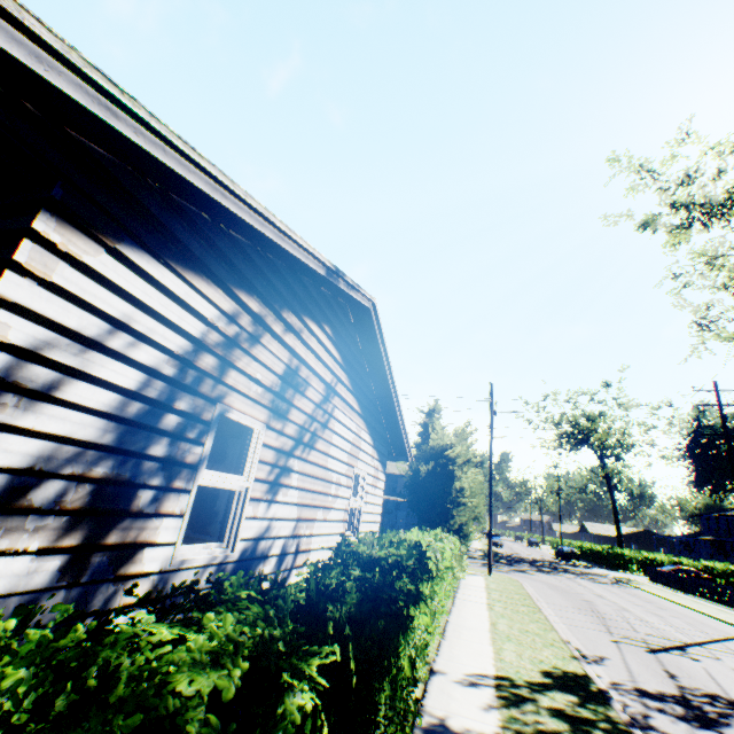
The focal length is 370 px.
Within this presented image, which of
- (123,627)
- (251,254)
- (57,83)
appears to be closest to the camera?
(123,627)

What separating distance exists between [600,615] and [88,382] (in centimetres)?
1951

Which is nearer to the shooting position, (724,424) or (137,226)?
(137,226)

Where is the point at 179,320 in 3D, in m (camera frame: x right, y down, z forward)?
(-1.77, -0.44, 3.46)

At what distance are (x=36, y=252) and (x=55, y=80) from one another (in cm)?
99

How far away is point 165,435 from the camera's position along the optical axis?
3.33m

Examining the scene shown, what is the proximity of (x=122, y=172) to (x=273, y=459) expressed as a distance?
11.9 feet

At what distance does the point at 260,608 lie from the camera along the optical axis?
9.00 feet

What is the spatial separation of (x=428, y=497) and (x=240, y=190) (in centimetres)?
1412

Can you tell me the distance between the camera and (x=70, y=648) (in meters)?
1.83

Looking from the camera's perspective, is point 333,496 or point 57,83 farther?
point 333,496

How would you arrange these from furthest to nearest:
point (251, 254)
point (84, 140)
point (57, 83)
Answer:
1. point (251, 254)
2. point (84, 140)
3. point (57, 83)

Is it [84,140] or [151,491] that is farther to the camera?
[151,491]

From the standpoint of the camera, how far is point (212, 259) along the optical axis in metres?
3.87

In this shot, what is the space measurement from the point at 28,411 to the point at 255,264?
285 centimetres

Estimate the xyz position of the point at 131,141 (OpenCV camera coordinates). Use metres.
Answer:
(-1.55, -1.48, 2.41)

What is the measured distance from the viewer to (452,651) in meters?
8.01

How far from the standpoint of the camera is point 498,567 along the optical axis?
27516mm

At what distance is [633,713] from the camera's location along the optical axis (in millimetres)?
6535

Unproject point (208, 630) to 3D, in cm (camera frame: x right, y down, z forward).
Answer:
(-102, 169, 236)

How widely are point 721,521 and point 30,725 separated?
77451mm

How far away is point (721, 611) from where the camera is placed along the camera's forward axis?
2005 cm

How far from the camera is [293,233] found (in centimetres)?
425
